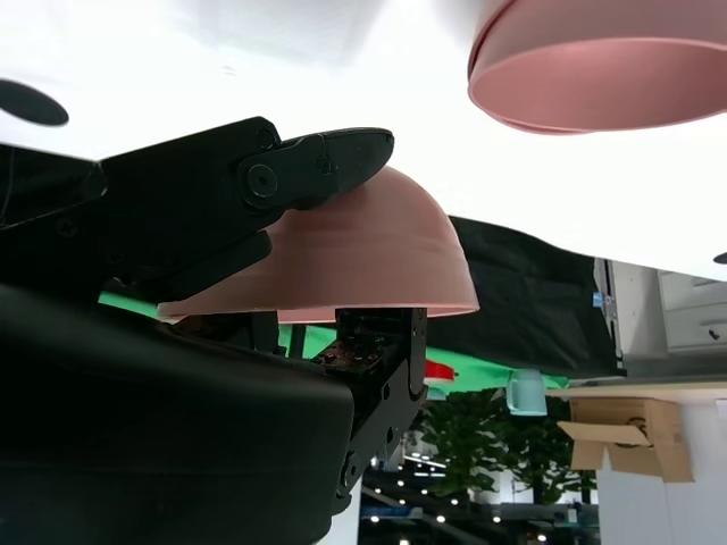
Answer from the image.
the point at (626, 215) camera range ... 20.1 inches.
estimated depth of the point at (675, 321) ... 61.1 inches.
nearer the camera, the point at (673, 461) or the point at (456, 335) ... The point at (456, 335).
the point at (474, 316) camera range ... 34.6 inches.
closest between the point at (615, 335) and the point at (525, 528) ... The point at (615, 335).
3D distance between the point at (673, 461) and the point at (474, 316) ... 52.0 inches.
